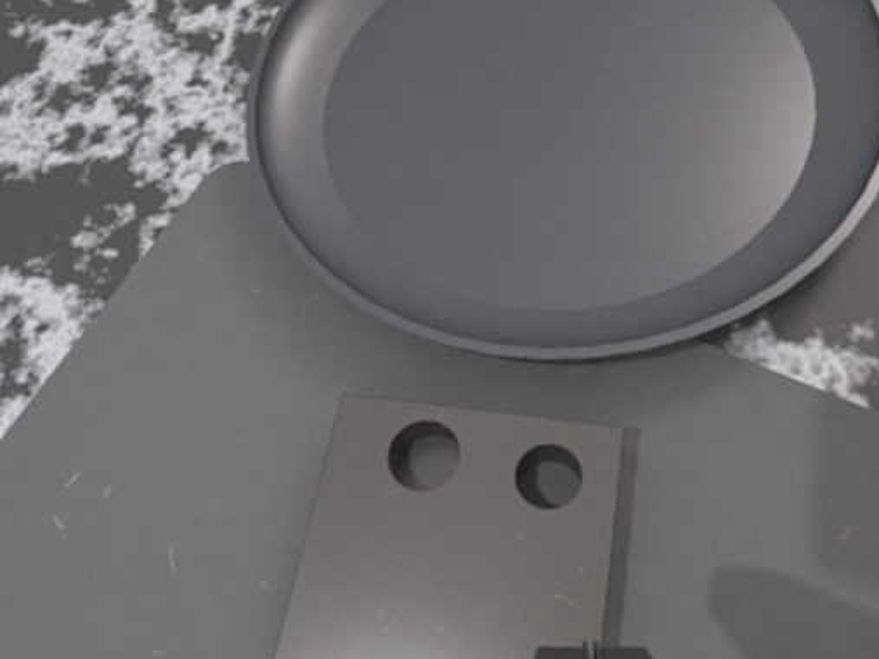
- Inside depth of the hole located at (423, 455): 1.5 cm
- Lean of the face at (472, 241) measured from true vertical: 90 deg
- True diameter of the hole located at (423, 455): 2.3 cm
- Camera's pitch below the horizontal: 61 deg
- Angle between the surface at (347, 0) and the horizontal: 27 deg
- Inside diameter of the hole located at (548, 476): 2.0 cm
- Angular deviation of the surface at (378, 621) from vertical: 90 deg
